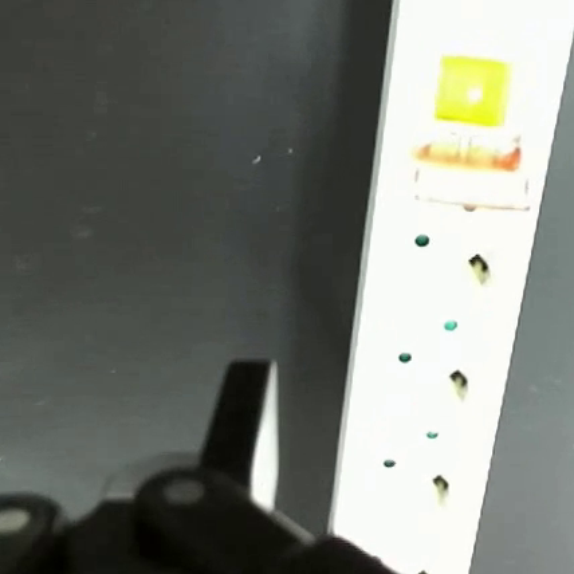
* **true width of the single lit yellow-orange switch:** 20 millimeters
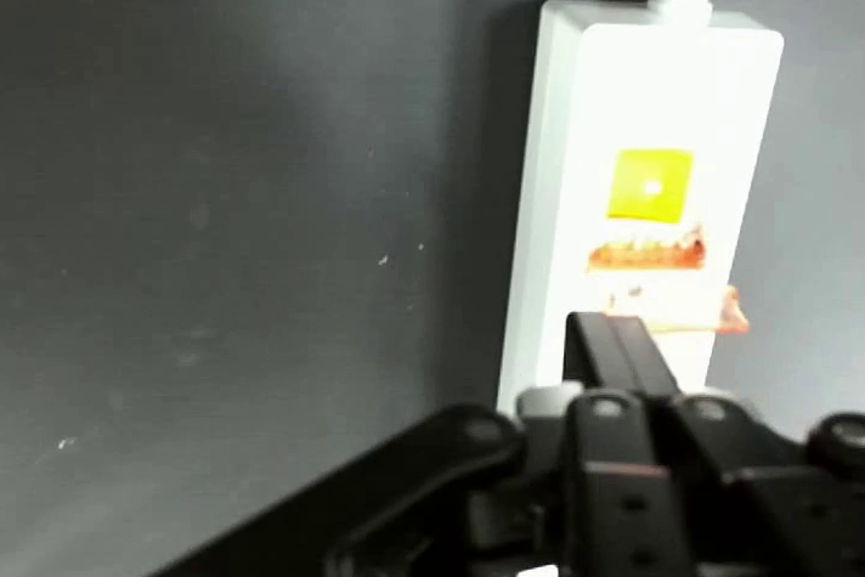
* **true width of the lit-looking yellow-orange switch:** 20 millimeters
